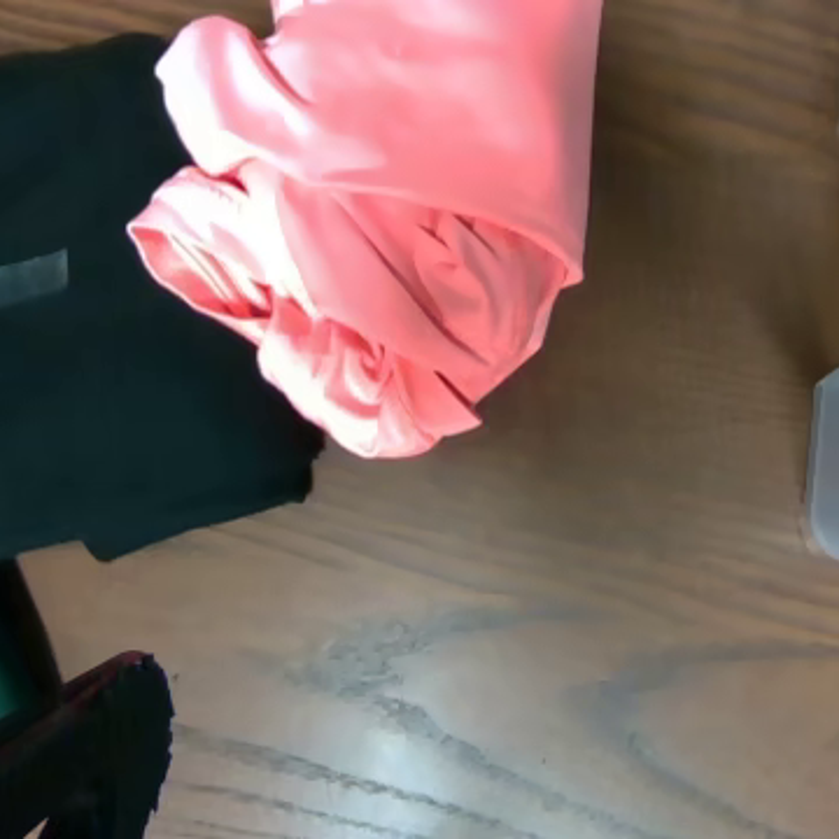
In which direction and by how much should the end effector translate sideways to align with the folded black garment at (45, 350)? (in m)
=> Left 0.155 metres
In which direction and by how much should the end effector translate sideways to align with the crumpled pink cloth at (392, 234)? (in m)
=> Left 0.040 metres
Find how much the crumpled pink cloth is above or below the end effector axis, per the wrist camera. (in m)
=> Up 0.018 metres
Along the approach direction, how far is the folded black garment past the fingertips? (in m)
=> 0.162 metres
